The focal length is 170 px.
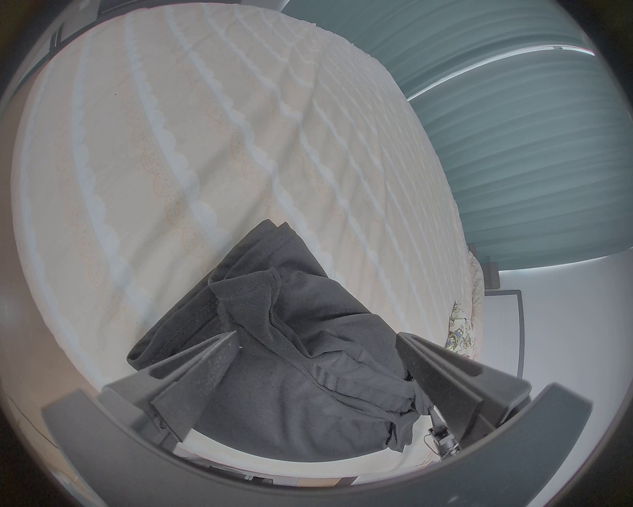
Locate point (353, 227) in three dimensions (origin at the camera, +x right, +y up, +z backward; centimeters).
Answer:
(5.1, 3.6, -22.9)

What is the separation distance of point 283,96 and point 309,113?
0.04m

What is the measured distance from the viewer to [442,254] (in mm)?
511

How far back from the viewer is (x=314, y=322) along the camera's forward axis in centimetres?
15.3

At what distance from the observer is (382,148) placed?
13.06 inches

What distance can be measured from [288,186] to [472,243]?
1988 millimetres

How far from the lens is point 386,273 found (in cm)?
26.7

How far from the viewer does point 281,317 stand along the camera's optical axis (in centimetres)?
13.7

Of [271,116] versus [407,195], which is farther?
[407,195]

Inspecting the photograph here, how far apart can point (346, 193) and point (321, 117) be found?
0.13 meters

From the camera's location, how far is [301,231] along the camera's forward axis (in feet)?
0.58

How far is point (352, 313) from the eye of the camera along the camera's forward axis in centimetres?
18.0

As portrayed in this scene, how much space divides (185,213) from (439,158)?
1667 millimetres

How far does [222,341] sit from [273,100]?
0.26 metres

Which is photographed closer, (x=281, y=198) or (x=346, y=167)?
(x=281, y=198)

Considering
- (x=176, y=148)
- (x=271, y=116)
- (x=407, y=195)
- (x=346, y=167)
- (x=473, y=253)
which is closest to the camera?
(x=176, y=148)

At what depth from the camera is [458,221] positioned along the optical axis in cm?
89.1

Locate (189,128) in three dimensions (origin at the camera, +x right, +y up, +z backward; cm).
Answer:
(-11.8, 11.7, -11.4)

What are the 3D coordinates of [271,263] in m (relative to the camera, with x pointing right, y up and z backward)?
(-0.035, -0.007, -0.131)

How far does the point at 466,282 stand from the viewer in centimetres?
81.6

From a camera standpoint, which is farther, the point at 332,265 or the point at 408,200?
the point at 408,200

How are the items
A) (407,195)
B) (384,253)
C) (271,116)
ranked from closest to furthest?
(271,116) < (384,253) < (407,195)

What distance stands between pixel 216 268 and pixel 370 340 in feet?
0.58
